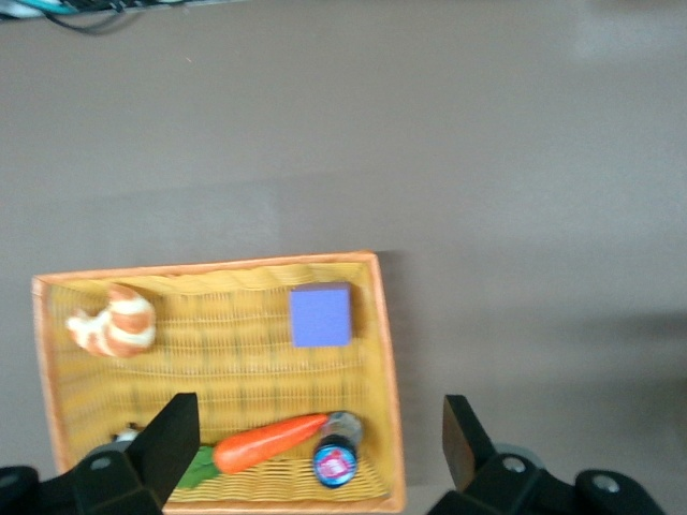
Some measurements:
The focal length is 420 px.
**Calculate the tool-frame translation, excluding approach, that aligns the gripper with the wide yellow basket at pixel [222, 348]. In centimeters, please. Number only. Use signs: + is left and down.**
[+14.4, +7.5]

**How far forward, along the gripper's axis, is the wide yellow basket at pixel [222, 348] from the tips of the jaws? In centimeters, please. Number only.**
34.5

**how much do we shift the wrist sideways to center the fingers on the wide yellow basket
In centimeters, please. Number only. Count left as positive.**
+14.4

